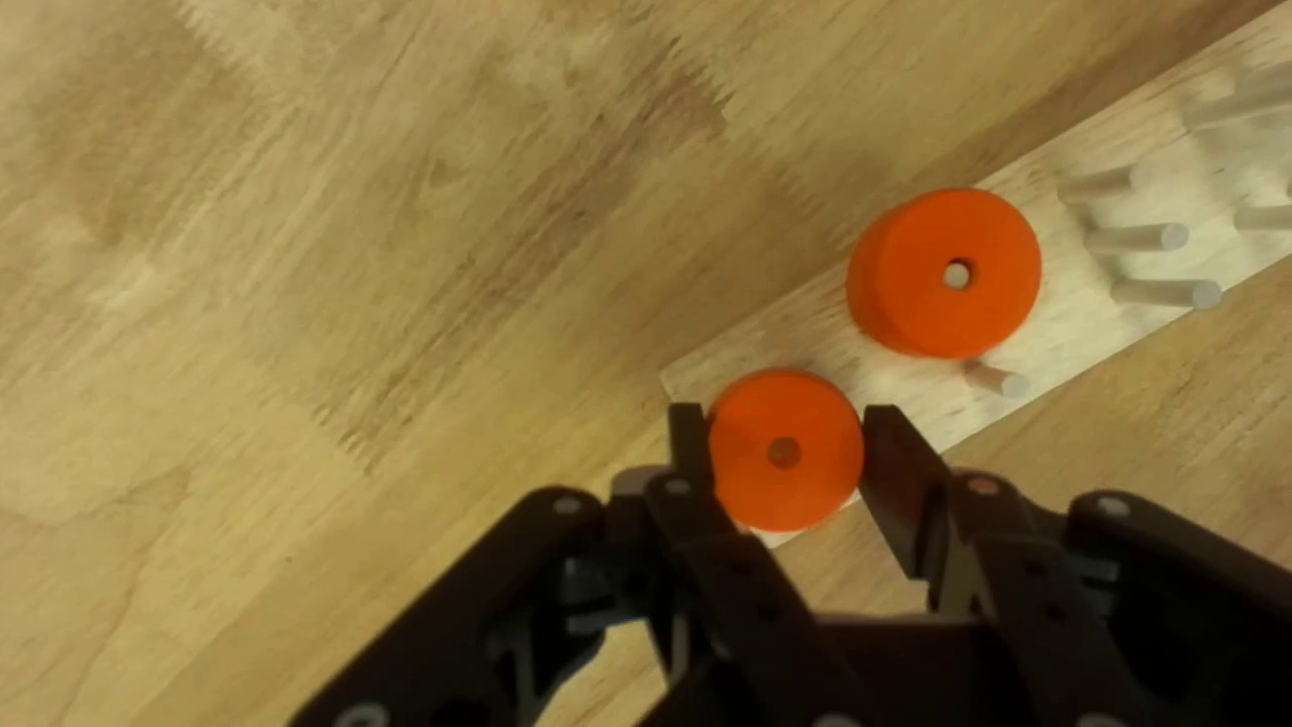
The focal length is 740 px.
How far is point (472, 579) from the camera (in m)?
0.10
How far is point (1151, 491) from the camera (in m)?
0.20
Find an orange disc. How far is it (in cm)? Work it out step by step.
Location: (787, 450)
Endpoints: (774, 369), (799, 529)
Size in the image = sqrt((799 - 774)^2 + (529 - 369)^2) = 162 px
True size ≈ 3.5 cm
Depth = focal length * true size / size in the image = 740 * 3.5 / 162 = 16.0 cm
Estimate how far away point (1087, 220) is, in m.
0.18
